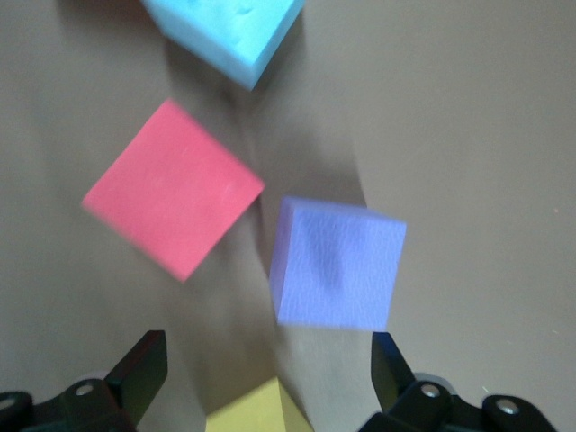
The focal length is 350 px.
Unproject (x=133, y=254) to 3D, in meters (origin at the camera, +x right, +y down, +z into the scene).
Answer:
(-0.102, 0.022, 0.225)

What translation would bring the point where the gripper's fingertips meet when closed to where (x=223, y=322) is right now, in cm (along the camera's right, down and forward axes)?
(-3.6, 0.9, 7.7)

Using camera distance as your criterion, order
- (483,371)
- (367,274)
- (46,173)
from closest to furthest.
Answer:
(367,274) < (46,173) < (483,371)

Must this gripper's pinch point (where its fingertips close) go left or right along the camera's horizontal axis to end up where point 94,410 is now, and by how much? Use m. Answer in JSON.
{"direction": "left", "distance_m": 0.042}

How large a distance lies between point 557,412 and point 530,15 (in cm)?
31.1

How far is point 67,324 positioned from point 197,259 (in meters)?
0.126

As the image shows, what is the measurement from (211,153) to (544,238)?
25.4cm

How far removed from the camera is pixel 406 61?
225 millimetres

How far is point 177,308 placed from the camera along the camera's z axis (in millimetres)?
235

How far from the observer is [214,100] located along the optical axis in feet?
0.702

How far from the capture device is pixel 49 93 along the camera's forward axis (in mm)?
201

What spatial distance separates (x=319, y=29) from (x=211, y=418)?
0.276 metres

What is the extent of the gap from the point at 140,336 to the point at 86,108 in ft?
0.490

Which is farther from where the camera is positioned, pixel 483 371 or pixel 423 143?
pixel 483 371

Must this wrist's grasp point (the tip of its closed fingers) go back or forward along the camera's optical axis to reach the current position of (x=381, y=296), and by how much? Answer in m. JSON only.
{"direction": "forward", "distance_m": 0.021}

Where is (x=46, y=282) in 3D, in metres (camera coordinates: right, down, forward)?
(-0.156, 0.040, 0.220)

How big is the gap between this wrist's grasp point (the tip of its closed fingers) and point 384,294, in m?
0.068

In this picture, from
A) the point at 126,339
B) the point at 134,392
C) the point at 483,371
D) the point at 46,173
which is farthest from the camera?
the point at 483,371

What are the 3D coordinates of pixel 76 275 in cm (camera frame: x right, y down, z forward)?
(-13.7, 3.6, 22.2)

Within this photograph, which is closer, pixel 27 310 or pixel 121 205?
pixel 121 205

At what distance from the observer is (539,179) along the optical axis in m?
0.252

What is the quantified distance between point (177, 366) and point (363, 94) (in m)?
0.224

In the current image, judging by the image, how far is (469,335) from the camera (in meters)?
0.269

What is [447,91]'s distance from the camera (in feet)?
0.760

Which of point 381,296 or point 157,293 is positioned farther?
point 157,293

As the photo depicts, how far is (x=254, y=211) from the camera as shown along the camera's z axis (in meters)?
0.230

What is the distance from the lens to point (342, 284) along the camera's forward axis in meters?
0.182
